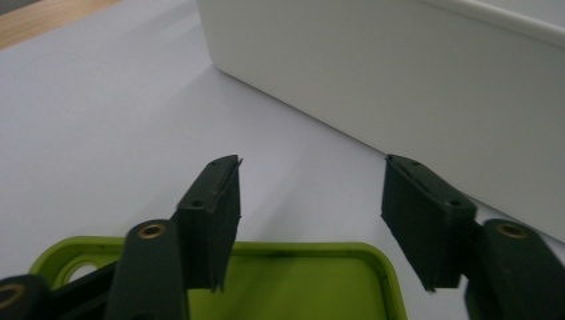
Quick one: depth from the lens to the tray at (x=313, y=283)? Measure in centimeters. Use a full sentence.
Measured from the camera, the tray at (x=313, y=283) is 12.8 centimetres away.
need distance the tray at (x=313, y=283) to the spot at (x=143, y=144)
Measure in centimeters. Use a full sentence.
The spot at (x=143, y=144) lies at a distance from the tray at (x=313, y=283) of about 12.4 centimetres.
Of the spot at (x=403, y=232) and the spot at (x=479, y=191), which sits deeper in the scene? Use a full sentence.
For the spot at (x=403, y=232) versus the spot at (x=479, y=191), the deeper object is the spot at (x=479, y=191).
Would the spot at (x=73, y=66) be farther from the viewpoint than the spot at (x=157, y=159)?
yes
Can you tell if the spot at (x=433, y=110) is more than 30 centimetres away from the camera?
no
